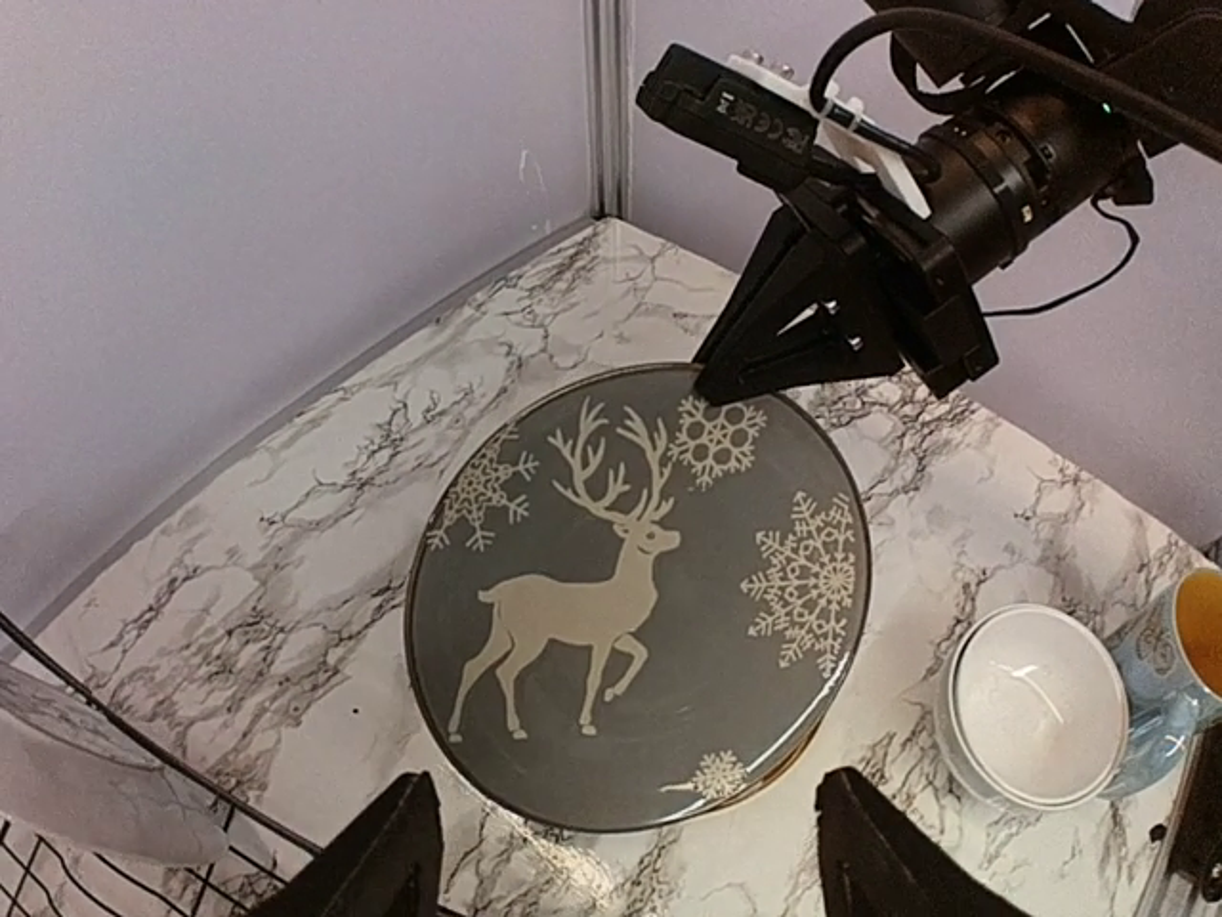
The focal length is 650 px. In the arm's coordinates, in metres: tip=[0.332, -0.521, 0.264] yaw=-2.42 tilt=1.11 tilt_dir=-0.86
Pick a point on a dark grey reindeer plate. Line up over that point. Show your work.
Dark grey reindeer plate: pixel (638, 591)
Going straight down, the gripper lands at: (624, 888)
Gap right in the image ~ 0.007 m
Gap up in the image ~ 0.114 m
Image right, in the arm's axes = (cos(yaw), sin(yaw)) = (cos(-2.42), sin(-2.42)) = (-0.751, -0.661)
Image up, in the arm's axes = (-sin(yaw), cos(yaw)) = (0.661, -0.751)
Move = gap right * image right + gap up * image up = 0.007 * (-0.751, -0.661) + 0.114 * (0.661, -0.751) = (0.070, -0.090) m
Target = tip + move = (0.332, -0.521) + (0.070, -0.090) = (0.402, -0.611) m
Distance to move = sqrt(0.070**2 + (-0.090)**2) = 0.114 m
Lined up already (within 0.02 m)? 0.114 >= 0.02, so no
